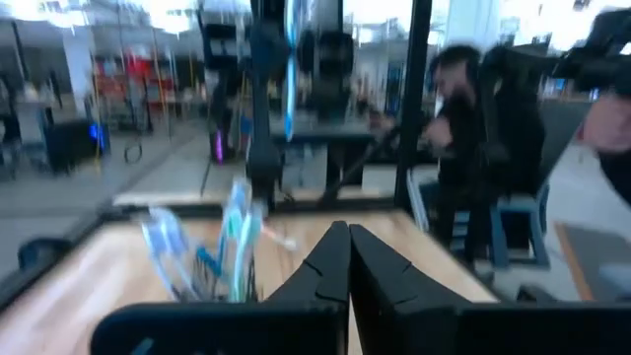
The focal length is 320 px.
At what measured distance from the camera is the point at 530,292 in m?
0.444

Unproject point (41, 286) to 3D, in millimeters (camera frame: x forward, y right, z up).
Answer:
(501, -439, -167)

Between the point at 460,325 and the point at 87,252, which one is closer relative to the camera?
the point at 460,325

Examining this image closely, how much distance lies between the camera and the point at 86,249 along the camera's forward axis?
1.983ft

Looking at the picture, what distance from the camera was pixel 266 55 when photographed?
361 mm

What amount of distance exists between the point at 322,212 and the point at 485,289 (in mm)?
402

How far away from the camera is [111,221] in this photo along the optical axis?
0.717m

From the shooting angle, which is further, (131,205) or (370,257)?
(131,205)

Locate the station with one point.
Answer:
[213, 261]

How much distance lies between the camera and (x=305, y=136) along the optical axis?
108.7 cm

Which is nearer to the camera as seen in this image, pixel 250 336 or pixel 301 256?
pixel 250 336

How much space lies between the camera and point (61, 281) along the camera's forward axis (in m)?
0.514

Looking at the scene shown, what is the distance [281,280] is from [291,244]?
0.122 meters

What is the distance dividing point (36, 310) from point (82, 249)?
0.549 feet

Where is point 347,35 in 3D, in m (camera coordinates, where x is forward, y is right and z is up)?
(0.400, 0.037, 0.182)

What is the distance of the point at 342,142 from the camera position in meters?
1.112

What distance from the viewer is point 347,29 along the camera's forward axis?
39.8 centimetres

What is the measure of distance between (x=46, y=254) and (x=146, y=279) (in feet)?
0.655
